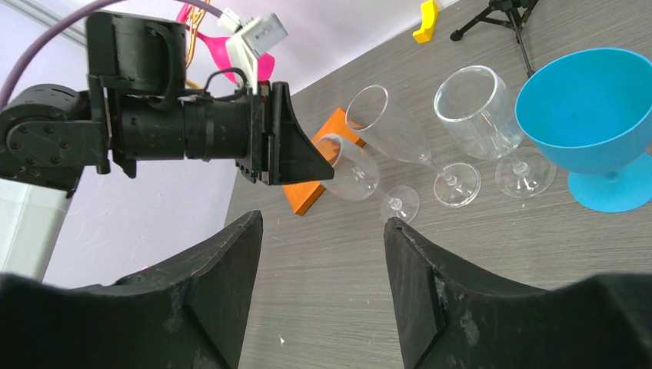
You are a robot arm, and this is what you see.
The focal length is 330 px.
Seen from the camera, the spot at (549,39) lies at a depth of 0.452 m.
Seen from the camera, the spot at (102,212) lies at a depth of 0.770 m.
Seen from the camera, the spot at (380,236) lies at a depth of 0.525 m.
Seen from the camera, the spot at (485,220) lies at a depth of 0.420 m.
Seen from the camera, the spot at (207,66) lies at a depth of 0.880 m.
Seen from the camera, the spot at (281,164) lies at a depth of 0.334 m.
The camera sees the spot at (392,172) at a depth of 0.558 m.
The distance from the spot at (281,164) to the spot at (207,66) is 0.679 m.
